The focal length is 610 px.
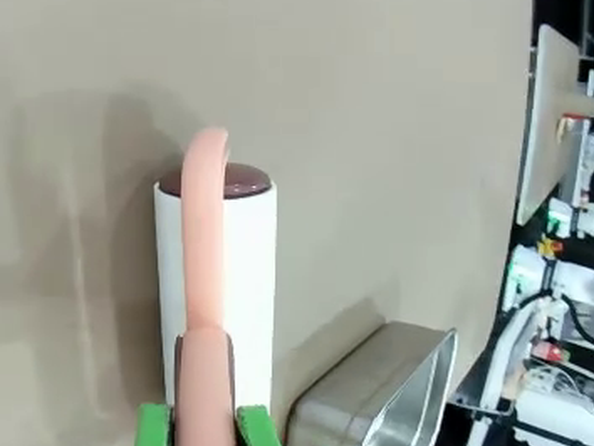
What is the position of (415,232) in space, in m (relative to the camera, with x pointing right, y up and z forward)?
(0.097, -0.007, 0.496)

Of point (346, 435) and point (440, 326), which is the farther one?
point (440, 326)

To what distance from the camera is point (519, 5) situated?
28.50 inches

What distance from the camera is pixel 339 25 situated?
0.325 m

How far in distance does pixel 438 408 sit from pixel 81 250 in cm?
38.5

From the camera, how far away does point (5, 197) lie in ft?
0.552

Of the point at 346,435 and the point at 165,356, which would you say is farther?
the point at 346,435

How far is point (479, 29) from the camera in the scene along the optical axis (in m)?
0.566

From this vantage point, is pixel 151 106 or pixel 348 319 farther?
pixel 348 319

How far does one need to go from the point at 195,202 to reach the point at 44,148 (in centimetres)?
5.1

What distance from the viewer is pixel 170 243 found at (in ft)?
0.692

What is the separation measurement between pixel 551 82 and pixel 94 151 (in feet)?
6.526

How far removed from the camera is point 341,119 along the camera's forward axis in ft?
1.136

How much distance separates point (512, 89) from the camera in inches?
29.57

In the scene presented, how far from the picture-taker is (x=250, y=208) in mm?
207

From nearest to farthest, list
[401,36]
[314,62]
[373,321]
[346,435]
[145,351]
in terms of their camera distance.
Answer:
[145,351]
[314,62]
[346,435]
[401,36]
[373,321]

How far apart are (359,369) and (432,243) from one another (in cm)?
18.9

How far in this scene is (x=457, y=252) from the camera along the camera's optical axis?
0.636 m

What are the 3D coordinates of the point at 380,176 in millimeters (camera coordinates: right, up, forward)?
(56, 31, 410)

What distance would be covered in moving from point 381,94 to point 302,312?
148mm

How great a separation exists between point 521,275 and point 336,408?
5.595 feet

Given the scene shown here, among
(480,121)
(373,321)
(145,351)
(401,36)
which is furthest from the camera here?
(480,121)

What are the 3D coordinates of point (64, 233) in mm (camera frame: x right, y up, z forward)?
(-76, -3, 191)
